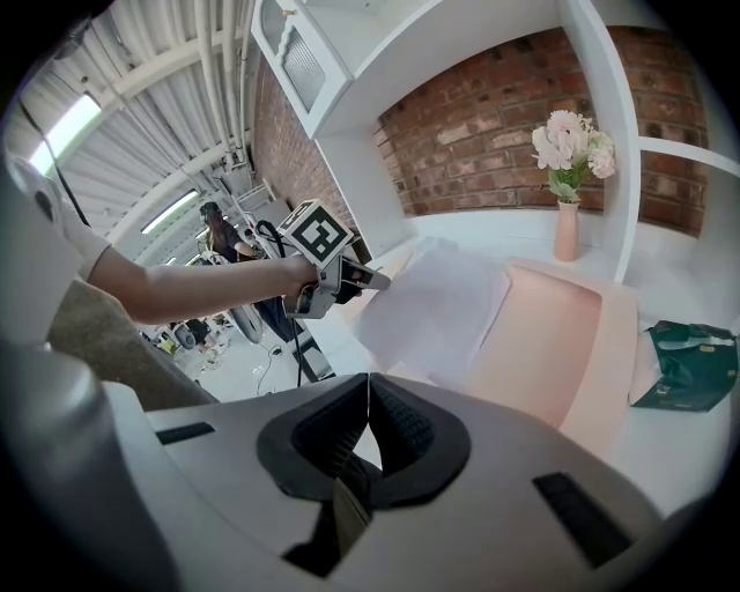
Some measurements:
in the picture how much farther away the surface at 361,211 is than the surface at 405,427
No need to be exact.

552 mm.

What distance is the surface at 303,168 from the camera at? No need to be exact.

1298 mm.

From this vantage point, how far off is the surface at 226,393? No need to be exact.

1806 mm.

Could you work out the distance between the surface at 361,211 and the surface at 296,315? No need to be exact.

512 mm.

Estimate the real-world distance between the surface at 453,157 and the surface at 226,393. No need to be exact.

3238 mm.

How far back from the lens is the surface at 285,214? No need to be exact.

2233 mm.

